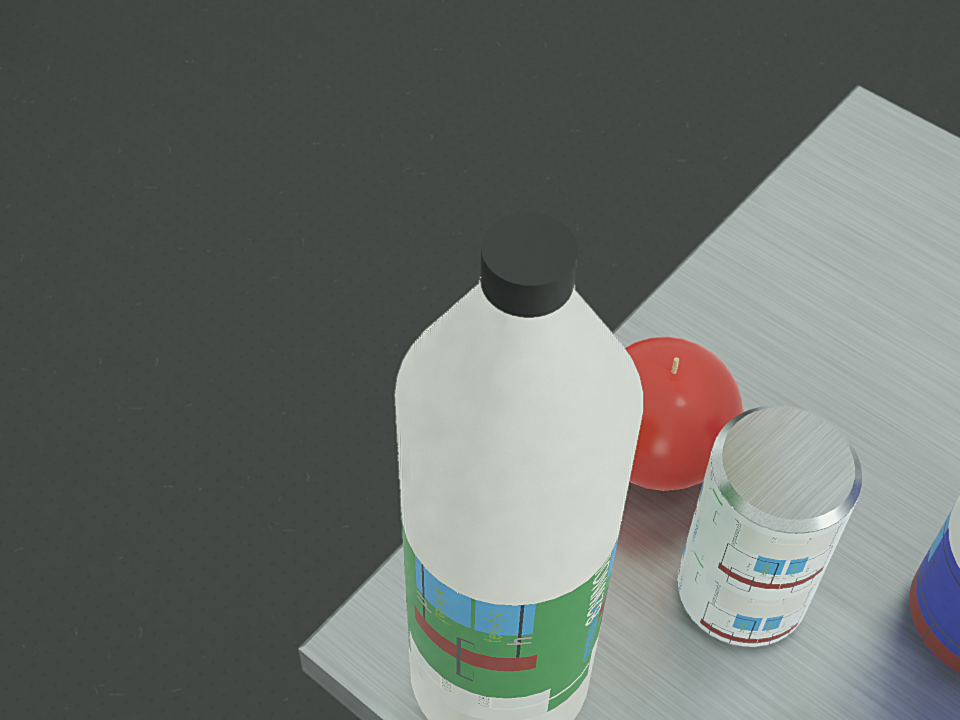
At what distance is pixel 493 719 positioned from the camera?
0.622m

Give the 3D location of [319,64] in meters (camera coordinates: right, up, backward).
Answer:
(-0.257, 0.474, -2.236)

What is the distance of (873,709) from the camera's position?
0.672 m

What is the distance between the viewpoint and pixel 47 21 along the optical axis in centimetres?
228.6

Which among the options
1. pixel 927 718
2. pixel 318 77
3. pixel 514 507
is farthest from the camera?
pixel 318 77

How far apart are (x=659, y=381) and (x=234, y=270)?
4.470 ft

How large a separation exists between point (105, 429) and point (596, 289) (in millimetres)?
696

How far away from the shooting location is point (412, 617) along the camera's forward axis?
23.59 inches

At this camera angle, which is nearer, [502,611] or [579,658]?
[502,611]

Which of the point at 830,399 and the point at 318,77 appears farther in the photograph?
the point at 318,77

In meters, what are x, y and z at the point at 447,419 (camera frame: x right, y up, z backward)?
(-0.011, -0.020, -0.466)

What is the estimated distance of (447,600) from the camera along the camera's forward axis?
1.788 feet

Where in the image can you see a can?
(766,523)

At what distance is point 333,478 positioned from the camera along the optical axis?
69.93 inches

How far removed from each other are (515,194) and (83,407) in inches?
27.36

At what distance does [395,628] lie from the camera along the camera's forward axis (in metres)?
0.693

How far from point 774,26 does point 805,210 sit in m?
1.543

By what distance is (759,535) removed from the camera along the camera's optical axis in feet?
1.977
